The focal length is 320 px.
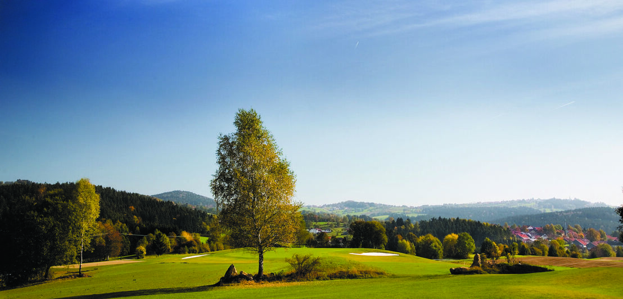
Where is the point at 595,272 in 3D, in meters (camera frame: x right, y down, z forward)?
(23.39, 10.11, 26.17)

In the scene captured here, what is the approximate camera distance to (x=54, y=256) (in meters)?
41.2

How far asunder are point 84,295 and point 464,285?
1182 inches

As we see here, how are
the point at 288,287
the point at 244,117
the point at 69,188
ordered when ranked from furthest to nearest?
the point at 69,188 → the point at 244,117 → the point at 288,287

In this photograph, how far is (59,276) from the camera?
4491 centimetres

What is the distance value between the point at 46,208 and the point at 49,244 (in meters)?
5.74

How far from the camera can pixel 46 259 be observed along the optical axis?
40.3 metres

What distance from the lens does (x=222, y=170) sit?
1208 inches

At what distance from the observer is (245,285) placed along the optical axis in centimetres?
2697

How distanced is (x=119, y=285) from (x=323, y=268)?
20788 millimetres

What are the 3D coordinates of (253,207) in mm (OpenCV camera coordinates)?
(-5404, 5404, 29828)

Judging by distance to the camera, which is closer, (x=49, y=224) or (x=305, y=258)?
(x=305, y=258)

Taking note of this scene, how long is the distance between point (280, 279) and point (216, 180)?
11092 mm

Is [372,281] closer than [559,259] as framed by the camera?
Yes

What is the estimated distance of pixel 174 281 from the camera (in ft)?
107

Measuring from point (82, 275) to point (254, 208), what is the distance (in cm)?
3409

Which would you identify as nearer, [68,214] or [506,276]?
[506,276]

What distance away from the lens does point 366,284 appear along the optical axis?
26578 mm

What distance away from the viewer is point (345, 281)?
29.3 m

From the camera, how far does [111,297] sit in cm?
2431

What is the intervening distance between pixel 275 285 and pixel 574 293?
66.0 ft

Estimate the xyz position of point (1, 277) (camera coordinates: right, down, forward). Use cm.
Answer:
(-3823, 1584, 3922)

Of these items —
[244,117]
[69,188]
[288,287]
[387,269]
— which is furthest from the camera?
[69,188]
